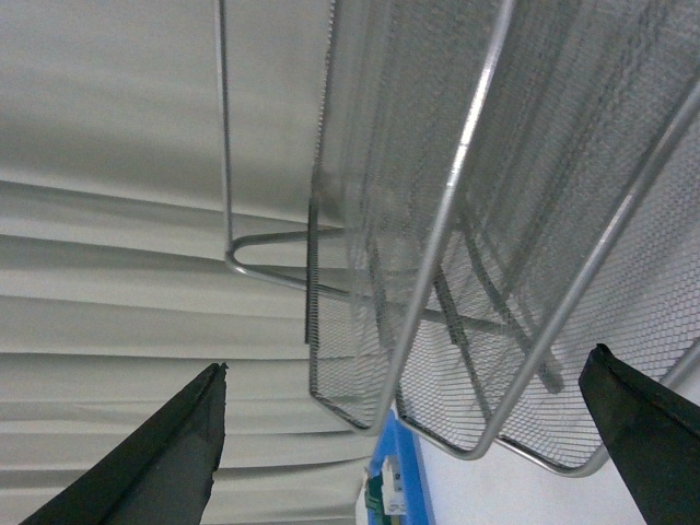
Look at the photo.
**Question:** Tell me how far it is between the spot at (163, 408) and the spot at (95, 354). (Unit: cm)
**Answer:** About 60.7 cm apart.

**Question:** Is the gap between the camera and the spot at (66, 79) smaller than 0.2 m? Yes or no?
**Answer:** No.

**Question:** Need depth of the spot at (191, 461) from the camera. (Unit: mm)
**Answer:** The depth is 81 mm.

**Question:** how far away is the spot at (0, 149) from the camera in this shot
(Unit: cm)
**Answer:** 42.0 cm, roughly.

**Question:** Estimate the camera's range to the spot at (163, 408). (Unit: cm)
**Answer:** I'd estimate 8.1 cm.

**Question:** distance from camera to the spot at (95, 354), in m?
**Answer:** It's about 0.592 m away.

